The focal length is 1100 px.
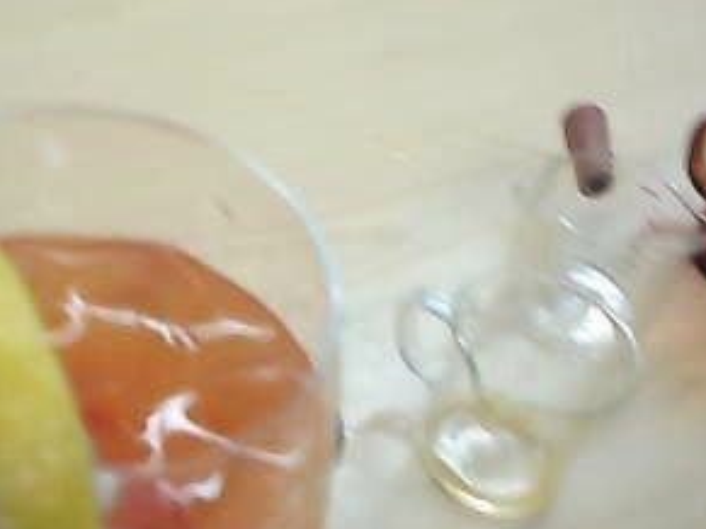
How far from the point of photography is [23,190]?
0.43m

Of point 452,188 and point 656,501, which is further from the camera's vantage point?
point 452,188

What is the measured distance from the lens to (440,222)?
0.47 metres

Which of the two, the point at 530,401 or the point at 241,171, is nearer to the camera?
the point at 530,401

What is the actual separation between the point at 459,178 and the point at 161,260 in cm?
33.3

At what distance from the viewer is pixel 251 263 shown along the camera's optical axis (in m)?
0.43

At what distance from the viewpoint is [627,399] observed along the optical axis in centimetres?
42.3

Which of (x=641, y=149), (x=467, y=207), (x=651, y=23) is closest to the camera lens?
(x=467, y=207)

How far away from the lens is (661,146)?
1.803 feet

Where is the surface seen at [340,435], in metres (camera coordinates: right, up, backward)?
(-0.004, -0.058, -0.378)

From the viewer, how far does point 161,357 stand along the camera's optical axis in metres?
0.16

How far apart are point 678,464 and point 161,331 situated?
0.950ft

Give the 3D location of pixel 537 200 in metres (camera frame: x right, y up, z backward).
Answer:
(0.081, 0.029, -0.498)

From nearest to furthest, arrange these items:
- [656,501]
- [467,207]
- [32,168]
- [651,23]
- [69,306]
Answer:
[69,306]
[656,501]
[32,168]
[467,207]
[651,23]

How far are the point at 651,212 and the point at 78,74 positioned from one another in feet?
0.87

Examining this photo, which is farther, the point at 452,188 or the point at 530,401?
the point at 452,188

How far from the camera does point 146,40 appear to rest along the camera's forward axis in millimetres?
519

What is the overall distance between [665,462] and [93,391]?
0.982 ft

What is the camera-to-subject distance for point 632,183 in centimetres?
52.2

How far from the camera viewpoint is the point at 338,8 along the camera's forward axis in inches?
22.74

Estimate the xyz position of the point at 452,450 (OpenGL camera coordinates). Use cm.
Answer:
(3.4, -6.4, -38.5)

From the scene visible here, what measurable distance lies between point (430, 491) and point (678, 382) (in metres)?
0.12

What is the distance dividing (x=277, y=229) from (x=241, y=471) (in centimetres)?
30.0
